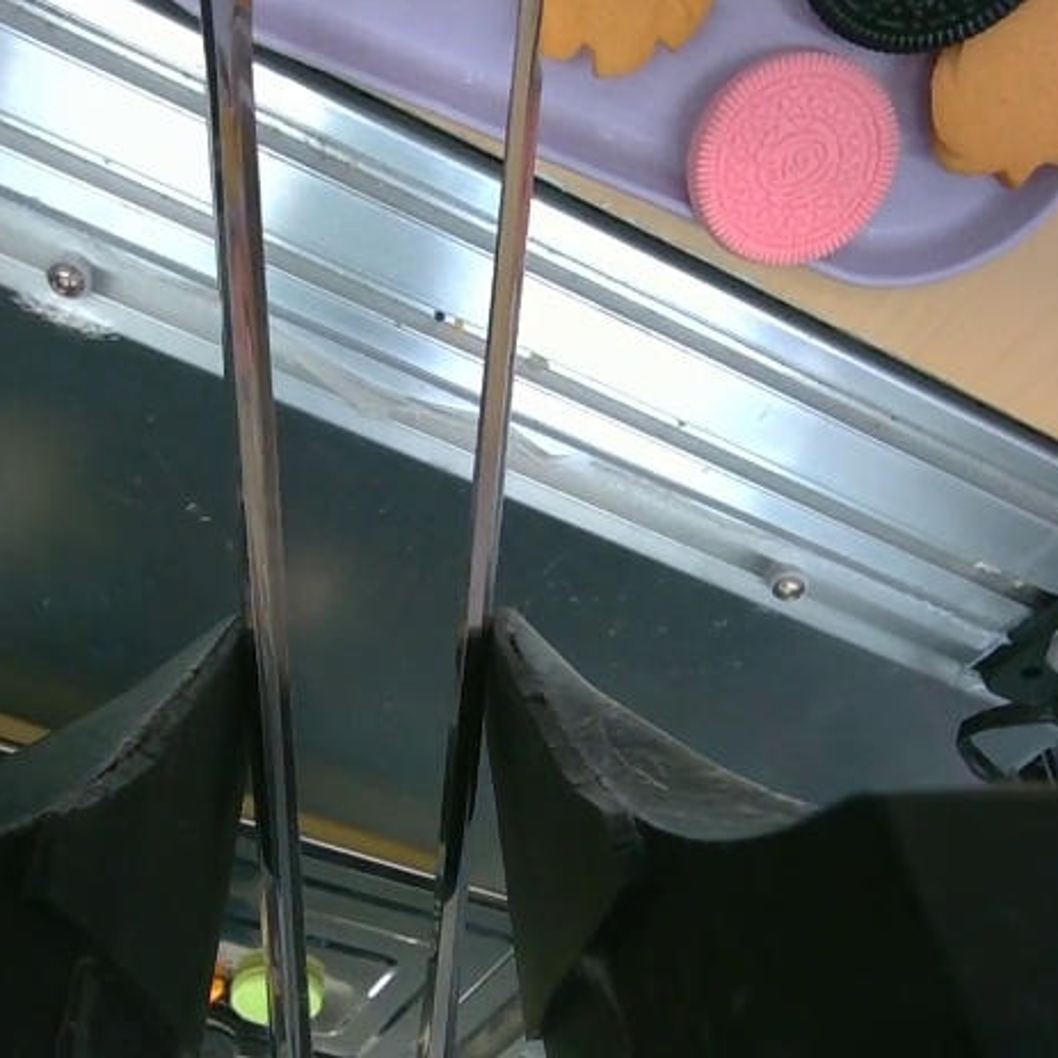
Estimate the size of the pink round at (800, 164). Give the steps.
Actual size ≈ 4.5 cm
Edges: (723, 87), (862, 226)
Size in the image = √((862 − 723)² + (226 − 87)²) = 197 px
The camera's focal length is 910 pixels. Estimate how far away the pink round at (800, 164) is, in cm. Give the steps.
Distance = focal length × actual size / size in the image = 910 × 4.5 / 197 = 20.8 cm
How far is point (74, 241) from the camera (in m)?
0.24
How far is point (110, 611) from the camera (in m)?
0.34
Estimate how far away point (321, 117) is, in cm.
21.8
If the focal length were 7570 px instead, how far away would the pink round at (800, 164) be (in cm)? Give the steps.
Distance = focal length × actual size / size in the image = 7570 × 4.5 / 197 = 172.9 cm
